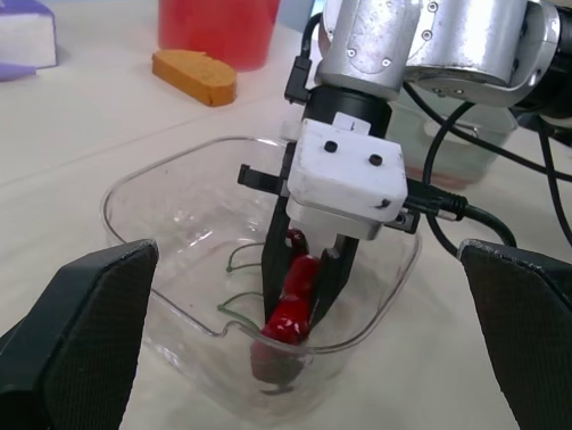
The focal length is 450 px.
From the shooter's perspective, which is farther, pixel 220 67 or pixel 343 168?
pixel 220 67

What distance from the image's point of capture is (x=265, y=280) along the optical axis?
0.836ft

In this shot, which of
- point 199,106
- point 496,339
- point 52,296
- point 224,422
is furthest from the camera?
point 199,106

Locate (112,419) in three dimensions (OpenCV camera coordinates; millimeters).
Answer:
(-29, 34, 73)

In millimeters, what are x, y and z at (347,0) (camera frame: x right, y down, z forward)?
(30, -103, 218)

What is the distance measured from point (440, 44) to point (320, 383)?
0.190m

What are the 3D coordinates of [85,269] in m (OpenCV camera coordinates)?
(-0.034, 0.009, 0.074)

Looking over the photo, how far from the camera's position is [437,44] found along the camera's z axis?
225mm

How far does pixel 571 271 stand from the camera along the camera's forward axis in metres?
0.075

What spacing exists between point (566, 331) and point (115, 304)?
0.072 m

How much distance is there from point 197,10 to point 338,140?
0.450 m

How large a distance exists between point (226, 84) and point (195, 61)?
6.4 centimetres

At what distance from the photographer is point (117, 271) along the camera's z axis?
77 mm

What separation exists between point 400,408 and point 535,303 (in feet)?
0.657

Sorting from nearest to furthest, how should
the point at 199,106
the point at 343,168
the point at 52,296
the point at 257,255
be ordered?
the point at 52,296 < the point at 343,168 < the point at 257,255 < the point at 199,106

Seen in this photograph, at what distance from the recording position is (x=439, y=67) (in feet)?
0.742

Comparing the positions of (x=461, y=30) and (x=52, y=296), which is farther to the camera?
(x=461, y=30)

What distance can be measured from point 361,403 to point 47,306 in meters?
0.218

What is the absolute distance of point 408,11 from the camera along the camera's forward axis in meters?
0.218

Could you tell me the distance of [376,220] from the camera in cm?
17.5

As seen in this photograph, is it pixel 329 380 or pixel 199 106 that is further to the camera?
pixel 199 106

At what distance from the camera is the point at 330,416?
0.237m

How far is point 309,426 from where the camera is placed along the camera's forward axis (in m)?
0.230
